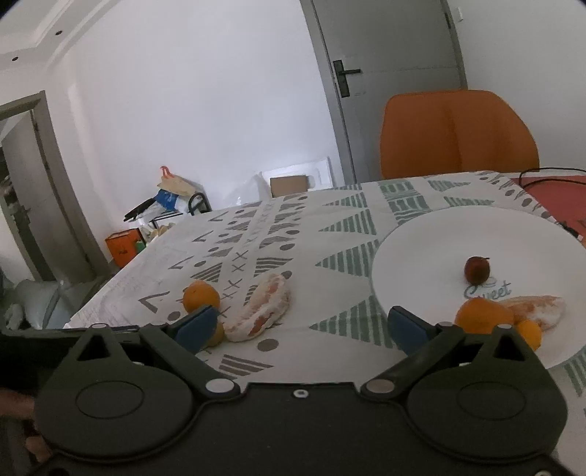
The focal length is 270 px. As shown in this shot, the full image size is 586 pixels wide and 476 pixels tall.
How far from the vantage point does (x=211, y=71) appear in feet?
4.778

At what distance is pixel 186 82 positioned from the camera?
1508mm

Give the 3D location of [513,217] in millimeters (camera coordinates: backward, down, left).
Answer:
(-220, -26, -218)

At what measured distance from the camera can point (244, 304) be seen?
272 millimetres

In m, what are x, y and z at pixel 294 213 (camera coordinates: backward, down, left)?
(-0.440, -0.047, 0.012)

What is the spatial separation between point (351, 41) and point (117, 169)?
6.780ft

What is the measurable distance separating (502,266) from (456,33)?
1683mm

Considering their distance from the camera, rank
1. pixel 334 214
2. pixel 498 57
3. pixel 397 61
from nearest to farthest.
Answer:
pixel 334 214, pixel 498 57, pixel 397 61

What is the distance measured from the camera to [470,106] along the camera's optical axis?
1.948 feet

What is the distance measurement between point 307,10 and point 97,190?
7.770 ft

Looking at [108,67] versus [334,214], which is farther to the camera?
[108,67]

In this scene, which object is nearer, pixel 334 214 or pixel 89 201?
pixel 334 214

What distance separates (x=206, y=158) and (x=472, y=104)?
5.452 ft

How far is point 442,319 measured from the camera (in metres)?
0.184

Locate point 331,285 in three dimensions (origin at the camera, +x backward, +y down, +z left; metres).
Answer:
(-0.264, 0.041, -0.029)

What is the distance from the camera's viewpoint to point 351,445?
0.128 feet

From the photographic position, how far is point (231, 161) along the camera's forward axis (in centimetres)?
175.7

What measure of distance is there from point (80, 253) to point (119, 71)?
5.911 feet

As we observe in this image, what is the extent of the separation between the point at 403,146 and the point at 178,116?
1.644m

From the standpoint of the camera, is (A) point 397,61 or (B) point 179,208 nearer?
(A) point 397,61

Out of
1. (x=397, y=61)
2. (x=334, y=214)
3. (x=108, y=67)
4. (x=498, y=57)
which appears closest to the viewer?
(x=334, y=214)

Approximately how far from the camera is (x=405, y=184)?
1.461ft

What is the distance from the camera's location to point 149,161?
6.032 ft
